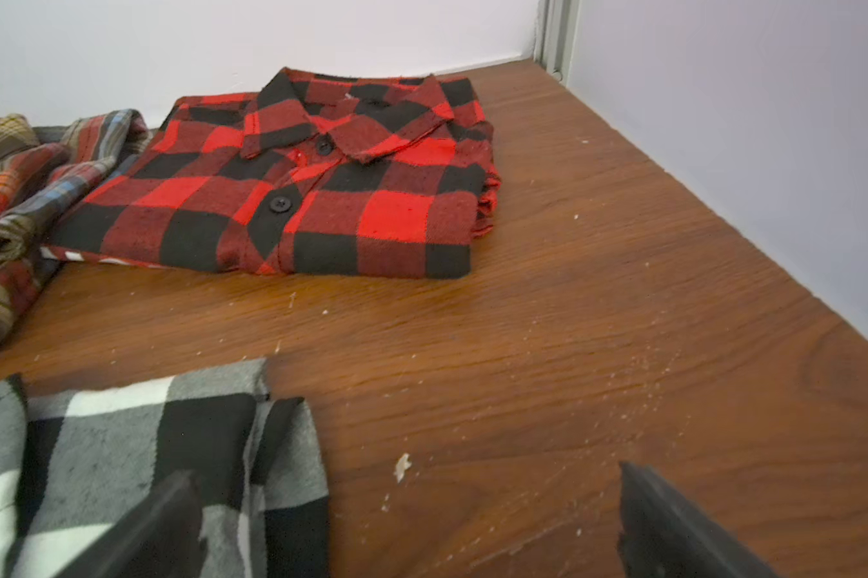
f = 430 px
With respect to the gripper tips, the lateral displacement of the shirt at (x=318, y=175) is 4.8 cm to the left.
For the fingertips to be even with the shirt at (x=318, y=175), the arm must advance 25.1 cm.
